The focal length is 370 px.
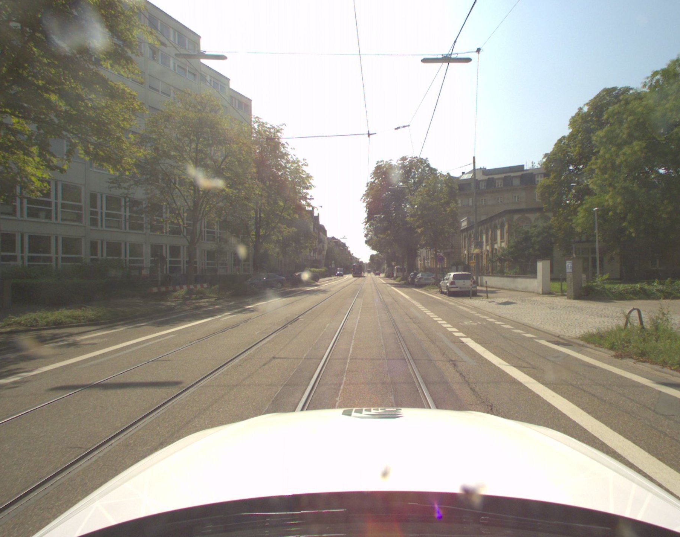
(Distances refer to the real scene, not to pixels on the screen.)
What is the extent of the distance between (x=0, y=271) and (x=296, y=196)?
2503 cm

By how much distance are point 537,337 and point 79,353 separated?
9.78 m

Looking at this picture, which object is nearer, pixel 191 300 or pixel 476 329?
pixel 476 329

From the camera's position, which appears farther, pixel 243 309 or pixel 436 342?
pixel 243 309

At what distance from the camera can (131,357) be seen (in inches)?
276

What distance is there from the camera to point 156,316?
45.4ft

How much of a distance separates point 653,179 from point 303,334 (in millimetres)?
20732

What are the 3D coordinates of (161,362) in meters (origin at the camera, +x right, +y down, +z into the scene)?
(-3.03, 1.59, 6.52)

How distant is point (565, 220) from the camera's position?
36398 mm

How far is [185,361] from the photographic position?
641 centimetres

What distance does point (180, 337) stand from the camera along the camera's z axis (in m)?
8.77

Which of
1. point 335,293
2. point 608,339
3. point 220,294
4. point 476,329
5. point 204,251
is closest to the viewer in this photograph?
point 608,339

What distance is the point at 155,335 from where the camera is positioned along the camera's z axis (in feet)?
30.4

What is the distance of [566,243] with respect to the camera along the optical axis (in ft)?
113

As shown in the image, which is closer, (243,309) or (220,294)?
(243,309)

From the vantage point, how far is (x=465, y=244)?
58.4m

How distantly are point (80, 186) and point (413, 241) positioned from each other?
106ft

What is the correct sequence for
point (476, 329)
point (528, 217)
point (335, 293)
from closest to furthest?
1. point (476, 329)
2. point (335, 293)
3. point (528, 217)

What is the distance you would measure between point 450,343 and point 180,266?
3383 centimetres

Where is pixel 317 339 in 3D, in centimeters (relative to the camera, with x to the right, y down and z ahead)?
(-44, 153, 803)

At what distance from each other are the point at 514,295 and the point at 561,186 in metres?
15.1

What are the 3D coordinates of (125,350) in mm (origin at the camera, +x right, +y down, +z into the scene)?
(-4171, 1597, 7529)

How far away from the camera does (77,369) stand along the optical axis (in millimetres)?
6288
